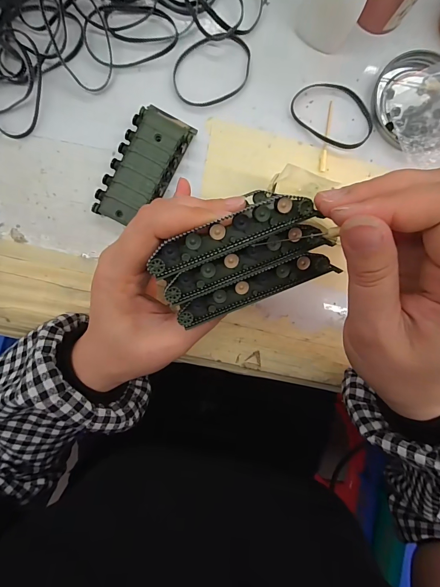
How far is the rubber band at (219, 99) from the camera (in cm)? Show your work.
Opposite edges: (172, 70), (249, 70)
True span ~ 6.2 cm
Apparent span = 249 - 172 = 77 px
Focal length ~ 310 px
Depth = focal length * true span / apparent span = 310 * 6.2 / 77 = 25.0 cm
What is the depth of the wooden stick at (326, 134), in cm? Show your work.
Opposite edges: (330, 101), (321, 172)
True span ~ 6.0 cm
Apparent span = sqrt((330 - 321)**2 + (172 - 101)**2) = 72 px
Depth = focal length * true span / apparent span = 310 * 6.0 / 72 = 25.8 cm
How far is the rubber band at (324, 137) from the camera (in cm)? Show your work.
Opposite edges: (299, 90), (368, 139)
True span ~ 7.0 cm
Apparent span = sqrt((368 - 299)**2 + (139 - 90)**2) = 85 px
Depth = focal length * true span / apparent span = 310 * 7.0 / 85 = 25.5 cm
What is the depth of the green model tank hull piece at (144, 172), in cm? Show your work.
Opposite edges: (170, 115), (114, 220)
True span ~ 9.5 cm
Apparent span = sqrt((170 - 114)**2 + (220 - 115)**2) = 119 px
Depth = focal length * true span / apparent span = 310 * 9.5 / 119 = 24.7 cm
